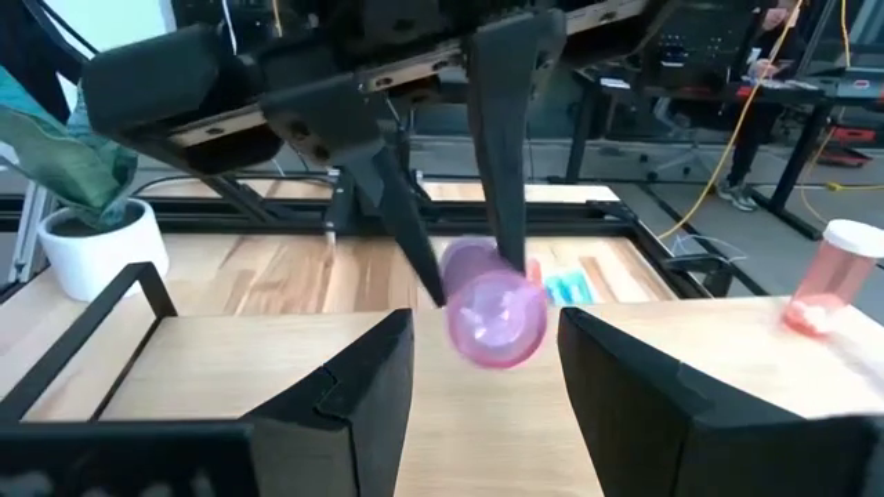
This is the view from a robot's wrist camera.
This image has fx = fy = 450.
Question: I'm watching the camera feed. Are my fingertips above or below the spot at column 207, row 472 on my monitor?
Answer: above

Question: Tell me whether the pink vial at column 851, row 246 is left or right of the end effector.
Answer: right

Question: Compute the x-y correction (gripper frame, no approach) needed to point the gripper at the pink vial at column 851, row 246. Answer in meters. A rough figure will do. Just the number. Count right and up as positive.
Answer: 0.19, -0.02

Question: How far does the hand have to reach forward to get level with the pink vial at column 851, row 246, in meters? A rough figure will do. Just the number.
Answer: 0.11

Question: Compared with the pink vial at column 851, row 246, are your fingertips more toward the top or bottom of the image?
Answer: bottom

